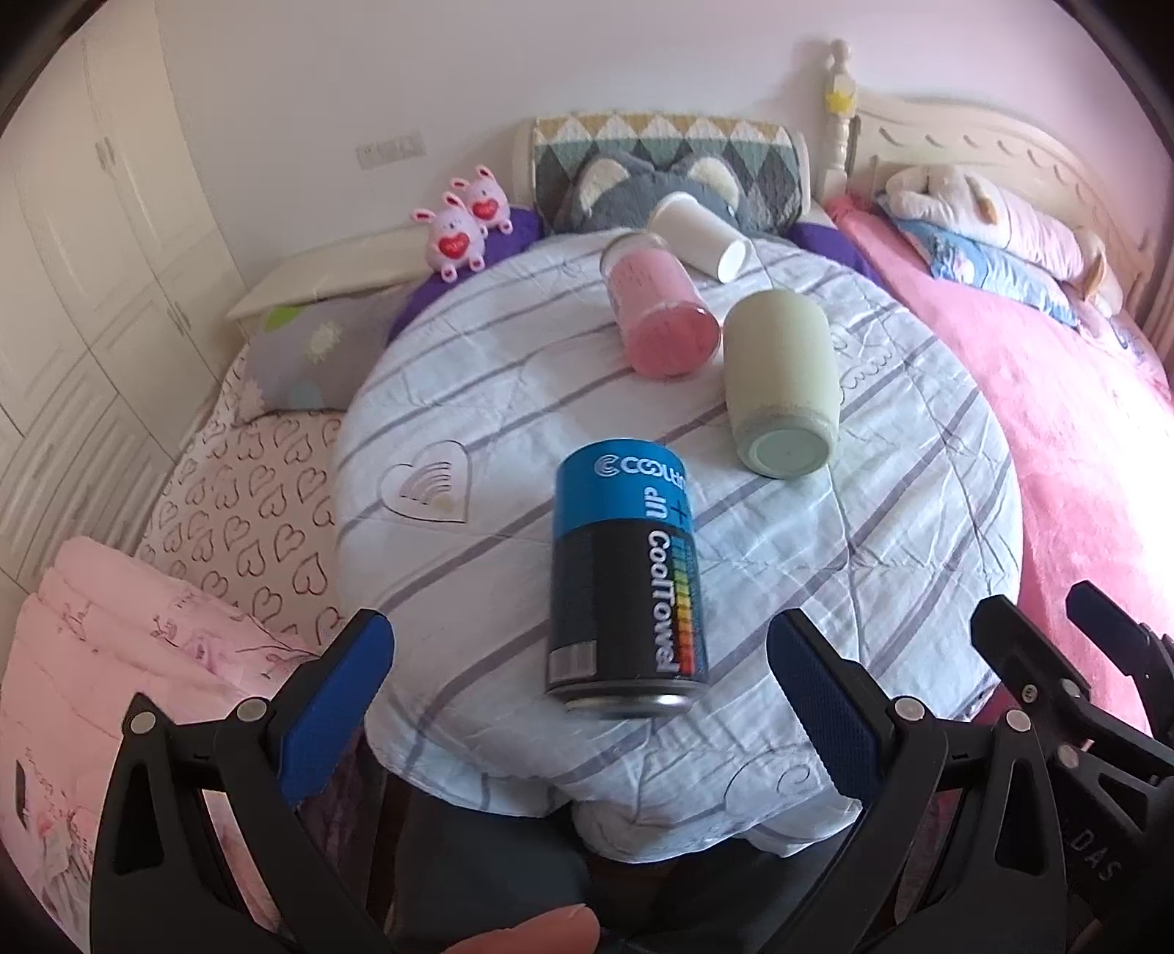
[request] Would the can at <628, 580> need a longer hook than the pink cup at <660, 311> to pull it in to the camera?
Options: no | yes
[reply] no
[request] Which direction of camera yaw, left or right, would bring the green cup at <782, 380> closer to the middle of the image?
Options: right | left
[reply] right
